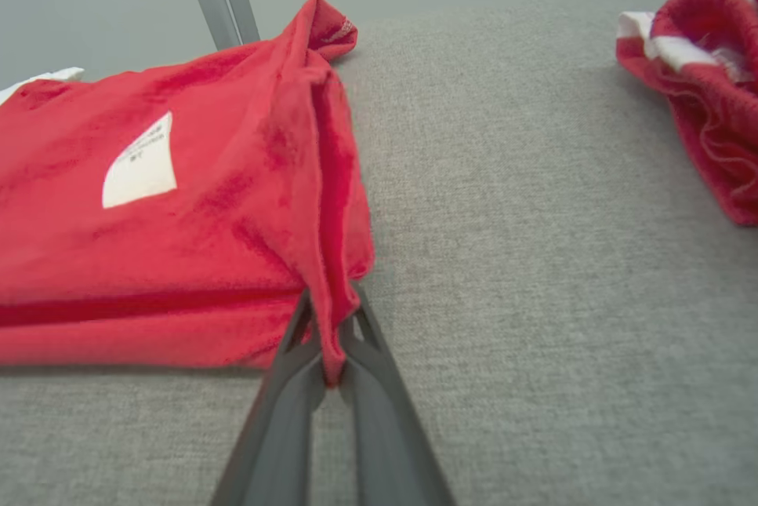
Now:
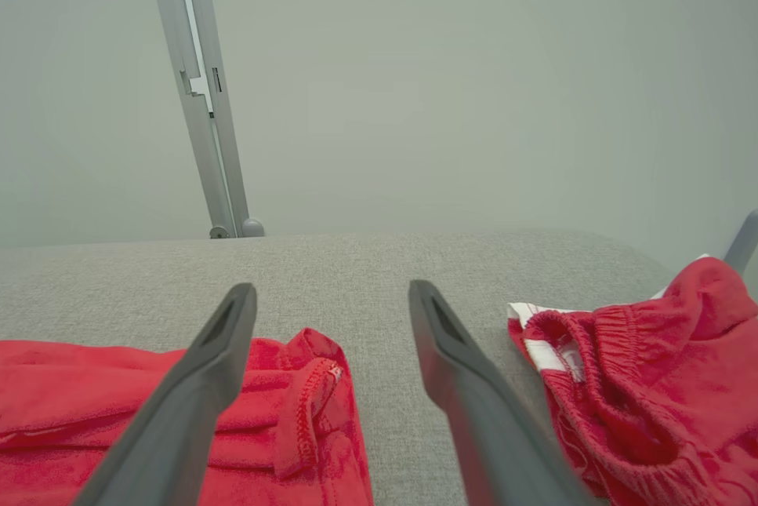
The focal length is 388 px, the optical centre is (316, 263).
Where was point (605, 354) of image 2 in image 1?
out of view
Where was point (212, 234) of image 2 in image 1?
hidden
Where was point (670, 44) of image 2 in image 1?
out of view
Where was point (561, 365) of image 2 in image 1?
[711, 60]
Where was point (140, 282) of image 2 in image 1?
hidden
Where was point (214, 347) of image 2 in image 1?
on the gripper
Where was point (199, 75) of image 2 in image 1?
out of view
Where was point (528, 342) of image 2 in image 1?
[658, 42]
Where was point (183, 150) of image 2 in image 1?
out of view
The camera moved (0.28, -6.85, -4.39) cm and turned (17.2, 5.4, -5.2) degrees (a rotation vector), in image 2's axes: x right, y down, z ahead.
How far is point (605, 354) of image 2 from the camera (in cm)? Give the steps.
In image 1: out of view, so can't triangulate
Estimated depth ≈ 18.5 cm
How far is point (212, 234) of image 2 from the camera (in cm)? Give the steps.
In image 1: hidden, so can't triangulate
Estimated depth ≈ 73.6 cm
